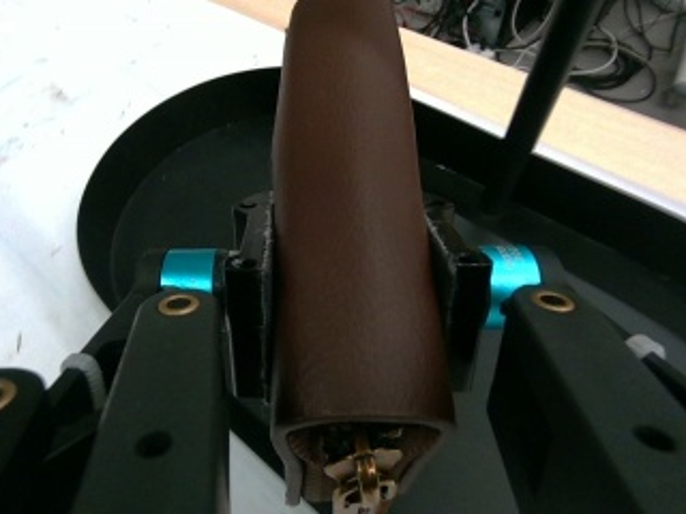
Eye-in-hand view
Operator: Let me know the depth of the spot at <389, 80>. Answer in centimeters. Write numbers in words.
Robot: twelve centimetres
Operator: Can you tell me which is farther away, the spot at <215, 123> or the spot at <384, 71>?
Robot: the spot at <215, 123>
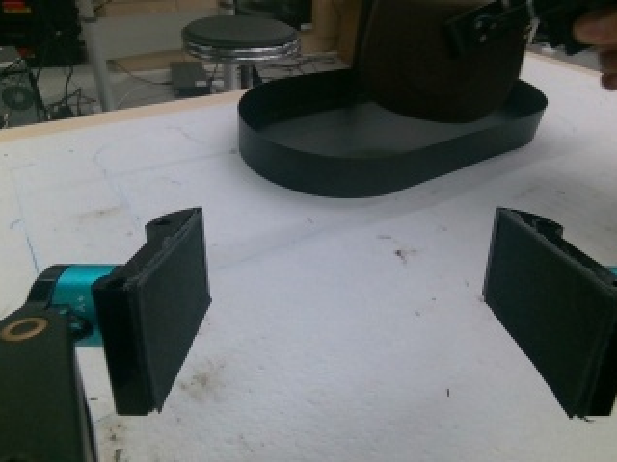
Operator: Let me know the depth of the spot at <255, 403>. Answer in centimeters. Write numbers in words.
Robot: sixteen centimetres
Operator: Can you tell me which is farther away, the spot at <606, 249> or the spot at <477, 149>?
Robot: the spot at <477, 149>
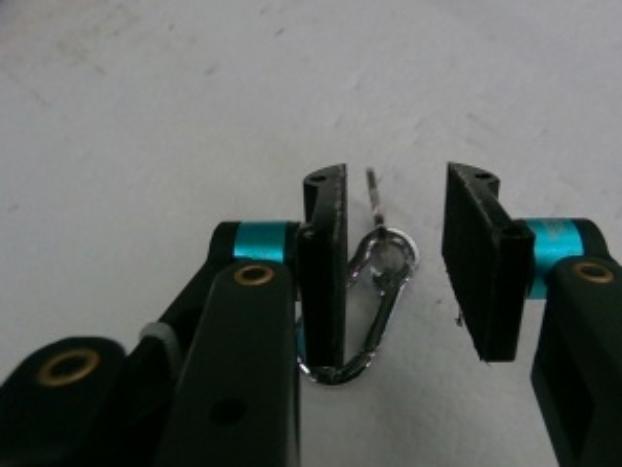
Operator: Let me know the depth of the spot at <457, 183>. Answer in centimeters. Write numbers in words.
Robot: ten centimetres
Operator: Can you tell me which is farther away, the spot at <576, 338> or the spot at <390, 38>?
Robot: the spot at <390, 38>
